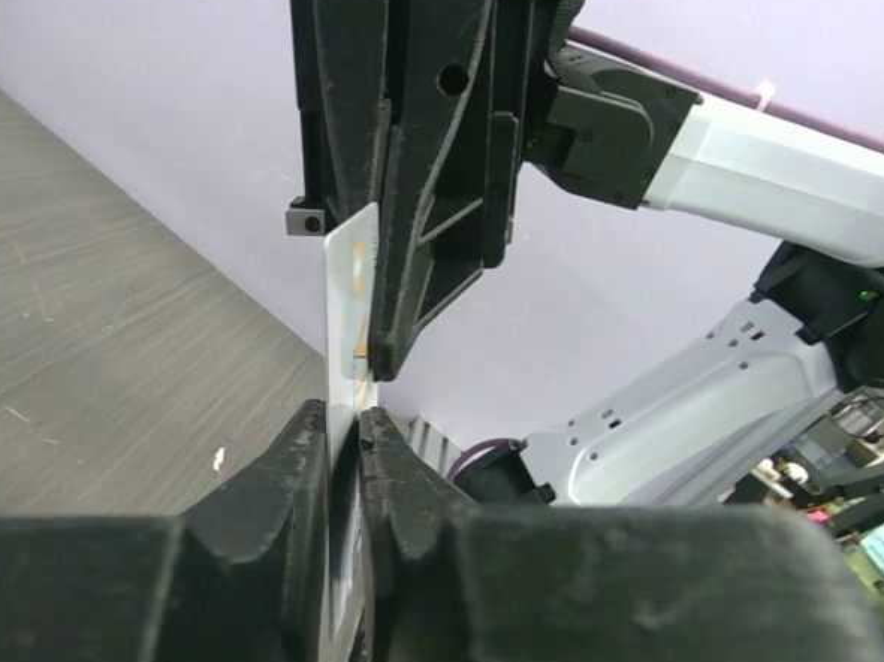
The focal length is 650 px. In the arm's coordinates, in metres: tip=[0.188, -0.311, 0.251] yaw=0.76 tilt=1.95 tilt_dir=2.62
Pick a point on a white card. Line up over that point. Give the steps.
White card: at (355, 239)
Going straight down, the gripper lands at: (341, 419)
Offset right in the image ≈ -0.022 m, after correcting for the viewing angle (in raw pixels, the point is right of the landing spot)
Offset up in the image ≈ 0.002 m
Image right, in the arm's axes = (cos(yaw), sin(yaw)) = (cos(0.76), sin(0.76)) = (0.725, 0.689)
Image up, in the arm's axes = (-sin(yaw), cos(yaw)) = (-0.689, 0.725)
Move = offset right · image right + offset up · image up = -0.022 · (0.725, 0.689) + 0.002 · (-0.689, 0.725) = (-0.017, -0.014) m
Goal = tip + move = (0.188, -0.311) + (-0.017, -0.014) = (0.171, -0.325) m
Distance to move = √((-0.017)² + (-0.014)²) = 0.022 m
Lined up to begin with (within 0.02 m)? 0.022 ≥ 0.02, so no
